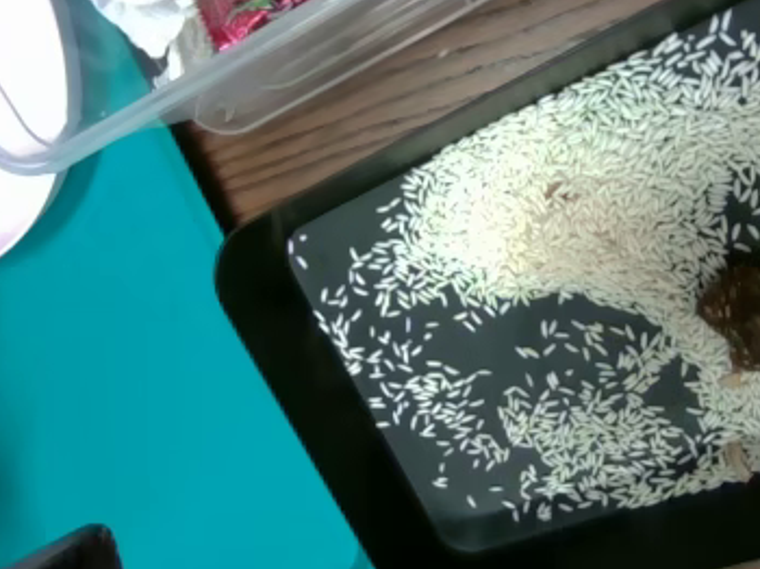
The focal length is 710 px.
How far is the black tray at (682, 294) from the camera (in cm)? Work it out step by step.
True size ≈ 20.0 cm
Edges: (607, 33), (759, 556)
Apparent size = √((759 − 607)² + (556 − 33)²) = 545 px
Distance = focal length × true size ÷ apparent size = 710 × 20.0 ÷ 545 = 26.1 cm
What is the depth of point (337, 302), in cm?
29.7
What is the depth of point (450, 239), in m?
0.278
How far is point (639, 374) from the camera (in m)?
0.279
